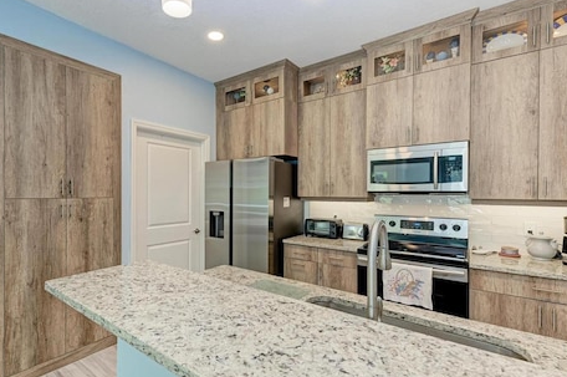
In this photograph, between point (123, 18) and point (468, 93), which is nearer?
point (123, 18)

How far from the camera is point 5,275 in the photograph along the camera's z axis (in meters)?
1.87

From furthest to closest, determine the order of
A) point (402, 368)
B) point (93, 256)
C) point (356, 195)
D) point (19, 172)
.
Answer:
point (356, 195), point (93, 256), point (19, 172), point (402, 368)

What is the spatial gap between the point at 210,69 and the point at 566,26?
2.93m

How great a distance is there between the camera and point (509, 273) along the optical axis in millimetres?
2354

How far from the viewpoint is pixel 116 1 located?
2.06 m

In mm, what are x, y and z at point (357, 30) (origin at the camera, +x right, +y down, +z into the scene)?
(606, -1361, 2738)

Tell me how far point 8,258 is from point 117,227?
824 millimetres

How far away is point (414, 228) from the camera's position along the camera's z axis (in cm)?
293

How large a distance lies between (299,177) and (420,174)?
126cm

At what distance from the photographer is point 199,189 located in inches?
143

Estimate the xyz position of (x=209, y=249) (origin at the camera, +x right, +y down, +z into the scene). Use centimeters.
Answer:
(-92, 74, 355)

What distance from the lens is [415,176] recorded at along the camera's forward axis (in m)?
2.85

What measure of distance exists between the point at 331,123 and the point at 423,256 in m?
1.59

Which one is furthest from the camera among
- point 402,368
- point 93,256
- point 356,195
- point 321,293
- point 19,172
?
point 356,195

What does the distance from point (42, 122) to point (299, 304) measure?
2.36 meters

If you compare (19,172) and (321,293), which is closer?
(321,293)

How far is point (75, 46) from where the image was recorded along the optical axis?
2293 mm

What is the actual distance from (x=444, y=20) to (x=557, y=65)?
32.8 inches

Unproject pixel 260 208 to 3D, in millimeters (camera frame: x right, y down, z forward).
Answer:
(-276, 216, 3232)

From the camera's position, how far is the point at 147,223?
9.83ft

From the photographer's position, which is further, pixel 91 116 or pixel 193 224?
pixel 193 224

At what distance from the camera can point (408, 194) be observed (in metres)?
3.12
